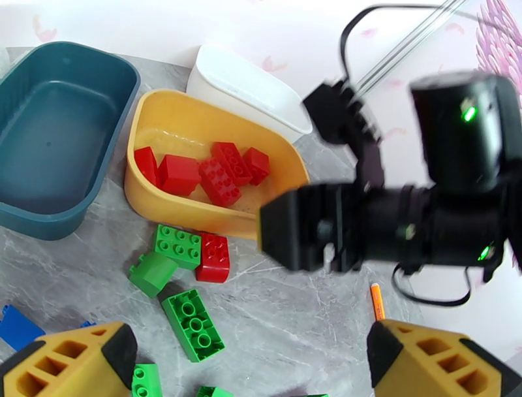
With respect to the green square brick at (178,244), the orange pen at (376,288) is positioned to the right in the frame.
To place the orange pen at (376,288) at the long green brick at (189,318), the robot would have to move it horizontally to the left in the image.
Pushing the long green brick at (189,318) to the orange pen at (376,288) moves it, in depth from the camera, farther
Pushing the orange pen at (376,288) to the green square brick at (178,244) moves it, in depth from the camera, closer
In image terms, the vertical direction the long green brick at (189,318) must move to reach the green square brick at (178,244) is up.
